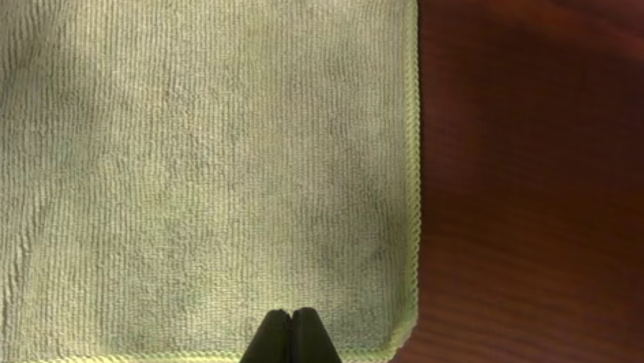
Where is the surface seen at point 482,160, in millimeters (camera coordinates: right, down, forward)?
(62, -8, 177)

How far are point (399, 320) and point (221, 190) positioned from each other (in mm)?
80

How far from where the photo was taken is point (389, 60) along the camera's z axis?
6.85 inches

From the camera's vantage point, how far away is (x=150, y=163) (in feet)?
0.517

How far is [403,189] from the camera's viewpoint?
0.171 metres

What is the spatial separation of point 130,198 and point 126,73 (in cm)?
4.7

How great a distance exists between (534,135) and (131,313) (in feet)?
0.548

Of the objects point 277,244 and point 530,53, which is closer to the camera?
point 277,244

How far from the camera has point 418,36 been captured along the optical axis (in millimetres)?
178

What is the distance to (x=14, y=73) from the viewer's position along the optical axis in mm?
153

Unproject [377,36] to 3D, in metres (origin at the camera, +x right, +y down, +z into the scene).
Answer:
(0.021, -0.057, 0.174)

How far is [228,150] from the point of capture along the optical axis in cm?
16.2

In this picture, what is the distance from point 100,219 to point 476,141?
5.71 inches

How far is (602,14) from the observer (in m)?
0.191

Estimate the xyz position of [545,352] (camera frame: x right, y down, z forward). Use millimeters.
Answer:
(84, 65, 174)

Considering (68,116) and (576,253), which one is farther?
(576,253)

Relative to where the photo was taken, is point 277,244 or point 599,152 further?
point 599,152

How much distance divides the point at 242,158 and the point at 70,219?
65 mm

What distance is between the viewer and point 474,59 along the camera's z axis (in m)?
0.181

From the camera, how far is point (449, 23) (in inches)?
7.12

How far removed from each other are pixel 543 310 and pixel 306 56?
13.3cm
